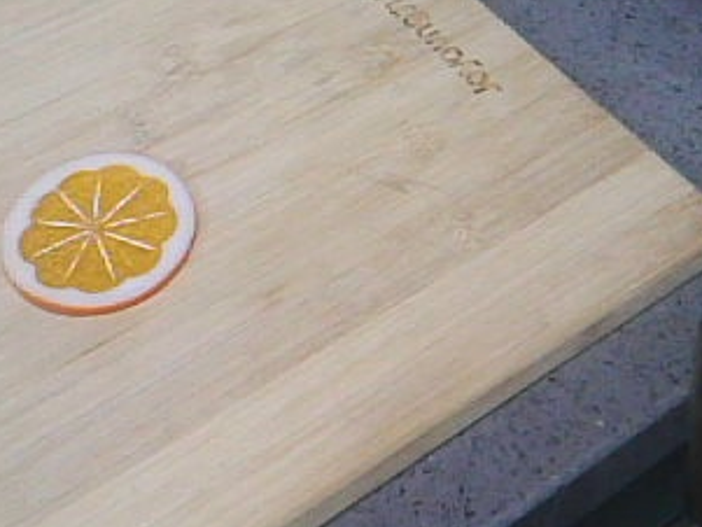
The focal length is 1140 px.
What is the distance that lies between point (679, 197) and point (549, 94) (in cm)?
5.6

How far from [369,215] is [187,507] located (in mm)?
103

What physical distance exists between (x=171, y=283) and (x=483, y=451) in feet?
0.33

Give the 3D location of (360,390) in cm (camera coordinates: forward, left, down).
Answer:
(31.5, -0.3, 3.4)

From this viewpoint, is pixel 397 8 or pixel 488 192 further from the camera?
pixel 397 8

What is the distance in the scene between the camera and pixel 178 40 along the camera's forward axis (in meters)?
0.40

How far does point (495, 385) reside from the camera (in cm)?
31.5

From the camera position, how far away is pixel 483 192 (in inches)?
13.85

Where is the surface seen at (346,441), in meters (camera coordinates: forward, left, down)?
(0.306, 0.001, 0.047)

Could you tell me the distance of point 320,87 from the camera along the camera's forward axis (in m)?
0.38

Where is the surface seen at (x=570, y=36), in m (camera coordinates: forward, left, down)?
(0.403, -0.078, -0.081)

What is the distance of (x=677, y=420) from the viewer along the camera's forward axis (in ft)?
1.10

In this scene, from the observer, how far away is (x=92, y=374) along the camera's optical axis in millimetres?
320

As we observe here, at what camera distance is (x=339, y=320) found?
1.076 ft

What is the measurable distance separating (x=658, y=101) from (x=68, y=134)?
0.20m

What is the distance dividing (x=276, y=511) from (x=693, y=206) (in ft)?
0.50

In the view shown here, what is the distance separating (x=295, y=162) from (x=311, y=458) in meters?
0.10

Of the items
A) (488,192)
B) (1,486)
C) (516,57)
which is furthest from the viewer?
(516,57)

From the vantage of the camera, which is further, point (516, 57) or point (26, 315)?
point (516, 57)

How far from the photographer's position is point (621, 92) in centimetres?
38.6

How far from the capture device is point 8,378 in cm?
31.9

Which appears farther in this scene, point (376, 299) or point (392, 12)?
point (392, 12)

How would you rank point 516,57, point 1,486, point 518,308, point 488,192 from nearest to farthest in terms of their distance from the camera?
point 1,486
point 518,308
point 488,192
point 516,57
